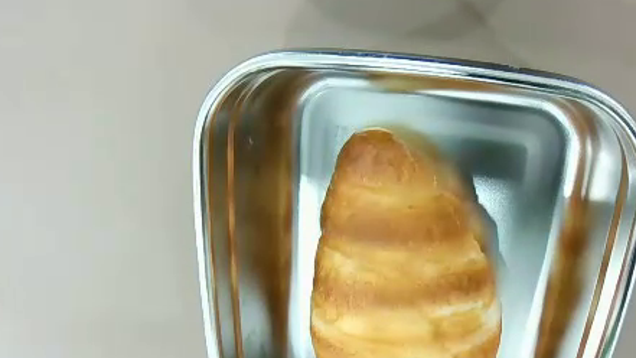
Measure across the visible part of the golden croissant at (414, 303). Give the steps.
Actual size ≈ 6.5 cm
Edges: (310, 303), (499, 303)
Size in the image = 499 − 310 = 189 px
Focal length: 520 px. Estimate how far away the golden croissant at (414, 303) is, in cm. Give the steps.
Depth = focal length × actual size ÷ size in the image = 520 × 6.5 ÷ 189 = 17.9 cm
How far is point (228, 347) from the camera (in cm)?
17.2
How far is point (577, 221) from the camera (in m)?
0.175
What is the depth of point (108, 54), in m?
0.190
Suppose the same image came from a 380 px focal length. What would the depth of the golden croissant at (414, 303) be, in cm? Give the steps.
Depth = focal length × actual size ÷ size in the image = 380 × 6.5 ÷ 189 = 13.1 cm
